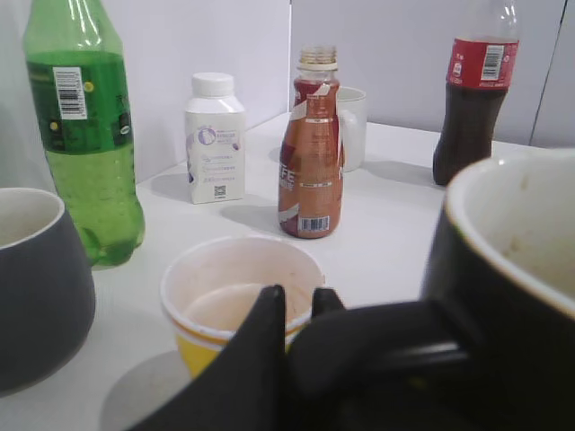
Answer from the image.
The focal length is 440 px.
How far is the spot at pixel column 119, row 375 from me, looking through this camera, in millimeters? Around 249 mm
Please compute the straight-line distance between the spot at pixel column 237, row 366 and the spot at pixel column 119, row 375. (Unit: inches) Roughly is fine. Around 8 in
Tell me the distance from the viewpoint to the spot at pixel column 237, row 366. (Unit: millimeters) Around 79 mm
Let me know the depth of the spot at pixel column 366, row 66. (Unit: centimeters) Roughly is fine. Around 74 cm
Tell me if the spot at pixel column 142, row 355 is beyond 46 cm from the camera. No
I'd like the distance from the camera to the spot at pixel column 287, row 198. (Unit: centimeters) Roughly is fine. Around 38 cm
